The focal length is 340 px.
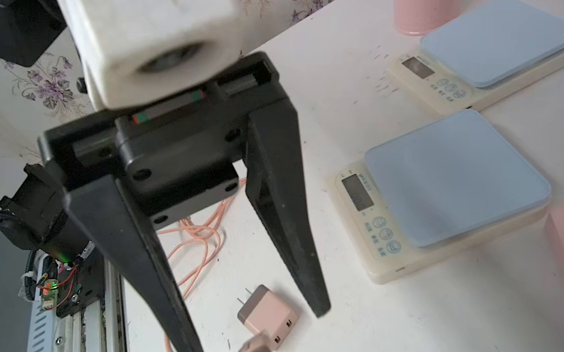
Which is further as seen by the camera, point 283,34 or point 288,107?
point 283,34

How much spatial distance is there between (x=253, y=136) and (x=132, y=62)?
0.08 meters

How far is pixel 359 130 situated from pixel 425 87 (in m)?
0.09

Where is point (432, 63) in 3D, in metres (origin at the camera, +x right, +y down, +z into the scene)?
(0.195, -0.138, 0.487)

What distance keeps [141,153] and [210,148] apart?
0.03 metres

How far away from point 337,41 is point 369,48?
67 mm

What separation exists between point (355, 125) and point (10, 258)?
594 millimetres

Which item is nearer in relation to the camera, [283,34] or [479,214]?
[479,214]

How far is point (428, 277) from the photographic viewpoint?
0.34m

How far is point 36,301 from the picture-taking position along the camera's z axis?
0.45m

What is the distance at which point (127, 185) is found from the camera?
12.9cm

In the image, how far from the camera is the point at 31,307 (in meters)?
0.45

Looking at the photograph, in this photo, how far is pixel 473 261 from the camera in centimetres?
33.8

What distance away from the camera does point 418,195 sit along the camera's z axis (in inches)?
14.02

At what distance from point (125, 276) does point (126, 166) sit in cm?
3.7

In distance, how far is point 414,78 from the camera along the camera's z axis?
1.578 feet

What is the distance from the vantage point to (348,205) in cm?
38.9

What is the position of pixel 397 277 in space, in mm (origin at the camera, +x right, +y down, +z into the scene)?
(109, 92, 345)

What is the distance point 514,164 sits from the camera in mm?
346

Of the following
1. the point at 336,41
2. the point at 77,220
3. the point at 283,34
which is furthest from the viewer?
the point at 283,34

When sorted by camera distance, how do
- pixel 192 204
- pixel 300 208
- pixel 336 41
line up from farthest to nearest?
pixel 336 41 → pixel 192 204 → pixel 300 208

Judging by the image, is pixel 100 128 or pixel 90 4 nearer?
pixel 90 4

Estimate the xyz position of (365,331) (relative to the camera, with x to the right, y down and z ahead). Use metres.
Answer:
(0.075, 0.135, 0.324)
